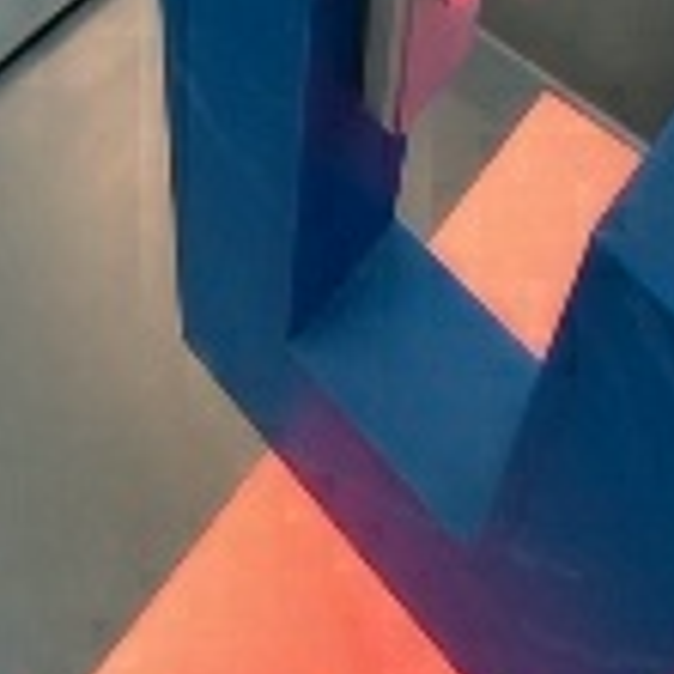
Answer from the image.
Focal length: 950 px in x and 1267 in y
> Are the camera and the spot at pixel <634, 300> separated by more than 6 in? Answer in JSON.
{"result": false}
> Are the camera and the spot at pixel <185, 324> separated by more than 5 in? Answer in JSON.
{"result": true}
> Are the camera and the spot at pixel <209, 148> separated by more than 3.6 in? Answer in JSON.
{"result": true}
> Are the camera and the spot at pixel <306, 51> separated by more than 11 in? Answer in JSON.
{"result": false}
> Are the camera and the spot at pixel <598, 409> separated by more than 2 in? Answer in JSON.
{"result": true}
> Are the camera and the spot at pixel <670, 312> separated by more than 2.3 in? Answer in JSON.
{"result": true}
